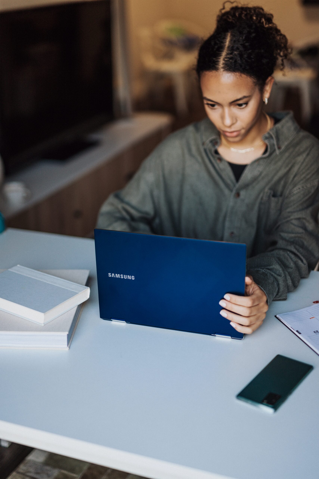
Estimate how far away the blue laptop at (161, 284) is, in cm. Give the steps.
Edge pixels: (96, 276), (244, 291)
Real size parallel to the image plane ≈ 30.0 cm
Size in the image = √((244 − 96)² + (291 − 276)²) = 149 px
Focal length ≈ 490 px
Depth = focal length × real size ÷ size in the image = 490 × 30.0 ÷ 149 = 98.7 cm
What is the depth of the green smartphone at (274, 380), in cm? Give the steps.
Edge pixels: (236, 397), (312, 367)
Real size parallel to the image plane ≈ 15.1 cm
Size in the image = √((312 − 236)² + (397 − 367)²) = 82 px
Depth = focal length × real size ÷ size in the image = 490 × 15.1 ÷ 82 = 90.2 cm
